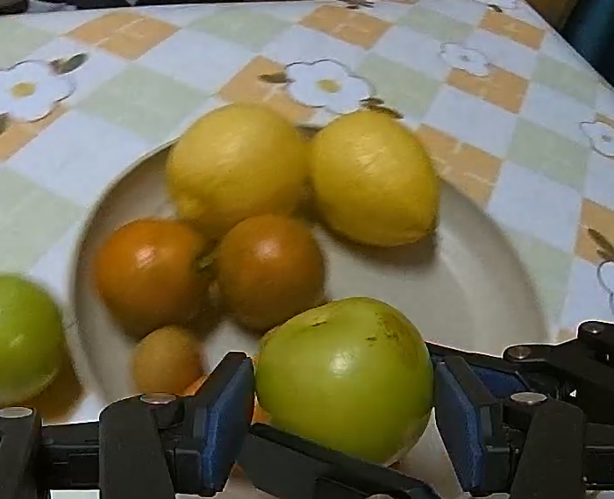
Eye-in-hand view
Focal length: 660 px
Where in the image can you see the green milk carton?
I don't see any green milk carton in this image.
Not the pixel distance, the real one: how far is pixel (x=164, y=99) from the cream plate located at (x=479, y=288)? Roughly is fine.
Measured in 3D, the distance from pixel (x=164, y=99) to the cream plate located at (x=479, y=288) is 20 centimetres.
